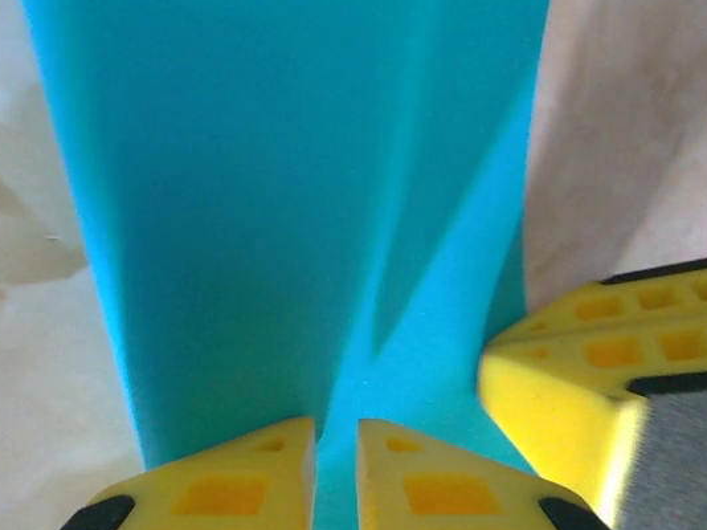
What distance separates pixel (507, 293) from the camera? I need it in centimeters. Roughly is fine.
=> 13 cm
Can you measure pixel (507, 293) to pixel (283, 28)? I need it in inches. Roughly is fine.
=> 3 in
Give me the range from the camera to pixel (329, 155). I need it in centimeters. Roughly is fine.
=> 8 cm
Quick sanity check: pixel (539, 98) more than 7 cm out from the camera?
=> yep
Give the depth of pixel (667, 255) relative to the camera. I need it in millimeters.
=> 176 mm
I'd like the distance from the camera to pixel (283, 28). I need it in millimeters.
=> 74 mm
